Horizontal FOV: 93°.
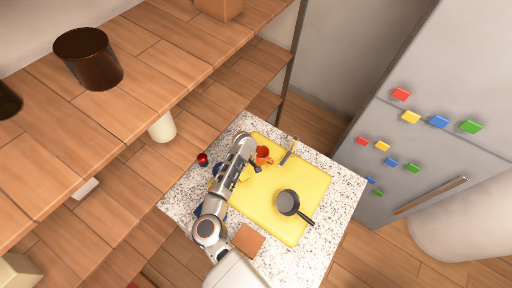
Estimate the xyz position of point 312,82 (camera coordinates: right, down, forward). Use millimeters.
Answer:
(573, -624, 2485)

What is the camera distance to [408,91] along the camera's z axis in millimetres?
963

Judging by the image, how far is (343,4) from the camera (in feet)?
5.893

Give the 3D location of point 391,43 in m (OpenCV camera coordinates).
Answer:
(0.994, -0.737, 1.797)

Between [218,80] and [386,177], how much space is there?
1157 millimetres

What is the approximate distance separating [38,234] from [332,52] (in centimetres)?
223.8

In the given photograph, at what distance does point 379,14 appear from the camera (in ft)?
5.605

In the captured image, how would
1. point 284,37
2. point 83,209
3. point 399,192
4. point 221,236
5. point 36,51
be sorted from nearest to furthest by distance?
point 221,236 → point 36,51 → point 83,209 → point 399,192 → point 284,37

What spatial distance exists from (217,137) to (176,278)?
112.7 centimetres

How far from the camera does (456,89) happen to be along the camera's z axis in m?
0.886

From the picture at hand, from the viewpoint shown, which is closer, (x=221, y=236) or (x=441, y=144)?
(x=221, y=236)

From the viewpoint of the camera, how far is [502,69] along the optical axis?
30.30 inches

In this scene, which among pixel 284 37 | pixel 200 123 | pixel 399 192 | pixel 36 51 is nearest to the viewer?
pixel 36 51

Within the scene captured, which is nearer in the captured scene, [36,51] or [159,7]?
[36,51]

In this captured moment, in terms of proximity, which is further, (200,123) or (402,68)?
(200,123)

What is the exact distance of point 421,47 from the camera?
0.855 m

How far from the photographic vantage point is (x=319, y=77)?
7.841 ft

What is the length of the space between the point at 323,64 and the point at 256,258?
1.832 metres

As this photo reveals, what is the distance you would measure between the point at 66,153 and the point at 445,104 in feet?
4.306

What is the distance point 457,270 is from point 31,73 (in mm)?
2803

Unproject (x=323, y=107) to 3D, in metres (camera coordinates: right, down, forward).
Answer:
(0.719, -0.389, 2.608)

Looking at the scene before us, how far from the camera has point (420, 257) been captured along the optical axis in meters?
1.898

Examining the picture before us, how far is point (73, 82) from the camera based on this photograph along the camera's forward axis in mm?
846
